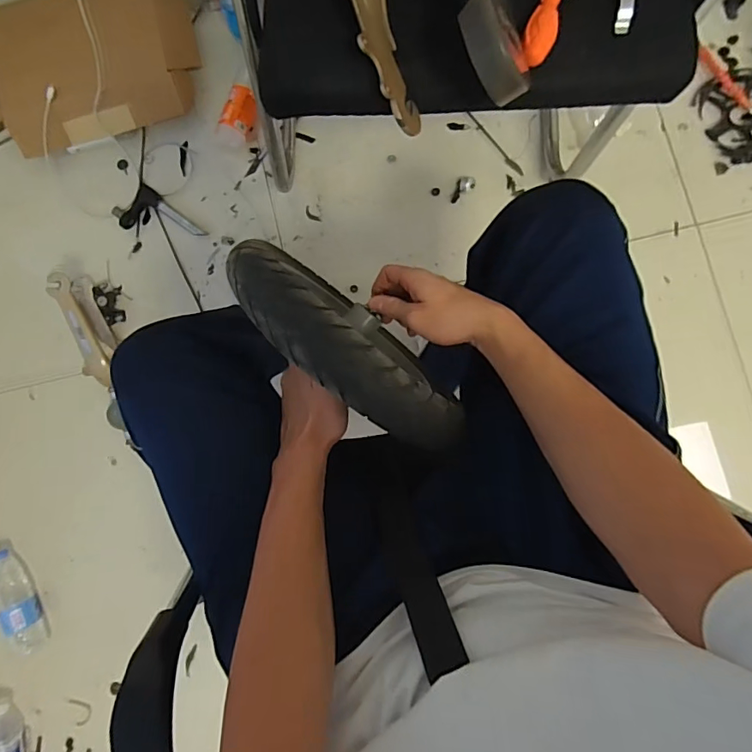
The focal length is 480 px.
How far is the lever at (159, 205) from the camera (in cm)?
102.3
